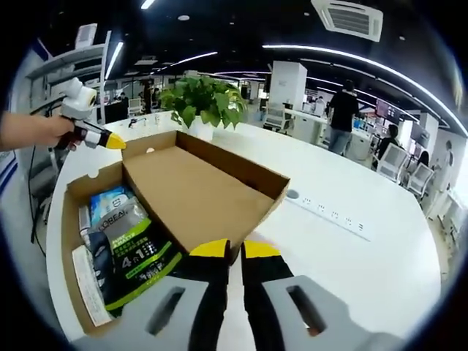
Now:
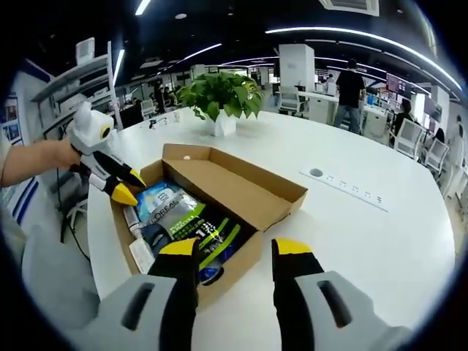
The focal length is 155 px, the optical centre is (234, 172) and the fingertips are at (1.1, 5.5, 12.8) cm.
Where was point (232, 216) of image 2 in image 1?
[174, 242]
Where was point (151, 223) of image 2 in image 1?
[98, 231]
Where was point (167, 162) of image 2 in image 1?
[125, 165]
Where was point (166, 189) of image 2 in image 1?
[122, 194]
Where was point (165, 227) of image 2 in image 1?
[109, 239]
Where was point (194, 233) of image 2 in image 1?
[134, 252]
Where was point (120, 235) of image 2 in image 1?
[63, 239]
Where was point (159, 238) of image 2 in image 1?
[101, 250]
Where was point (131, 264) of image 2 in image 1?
[69, 272]
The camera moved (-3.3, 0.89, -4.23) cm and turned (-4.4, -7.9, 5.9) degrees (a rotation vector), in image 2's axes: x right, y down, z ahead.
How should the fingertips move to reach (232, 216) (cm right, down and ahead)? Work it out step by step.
Same point in image 1: (174, 242)
Lens distortion: too large to triangulate
Depth ≈ 20.0 cm
Right of the camera = (x - centre x) × depth / focal length = (232 - 234) × 20.0 / 155 = -0.3 cm
Down from the camera = (y - centre y) × depth / focal length = (216 - 172) × 20.0 / 155 = 5.7 cm
From the fingertips = (right, down, depth) - fingertips = (-0.3, 5.7, 20.0) - (1.1, 5.5, 12.8) = (-1.4, 0.2, 7.2) cm
Would the fingertips close on that exact spot? no
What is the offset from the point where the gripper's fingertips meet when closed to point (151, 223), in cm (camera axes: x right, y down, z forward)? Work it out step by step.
Same point in image 1: (98, 231)
Lens distortion: too large to triangulate
Depth ≈ 23.4 cm
Right of the camera ≈ -14.6 cm
Down from the camera ≈ 8.9 cm
From the fingertips = (right, down, depth) - fingertips = (-14.6, 8.9, 23.4) - (1.1, 5.5, 12.8) = (-15.7, 3.4, 10.6) cm
Would the fingertips close on that exact spot? no
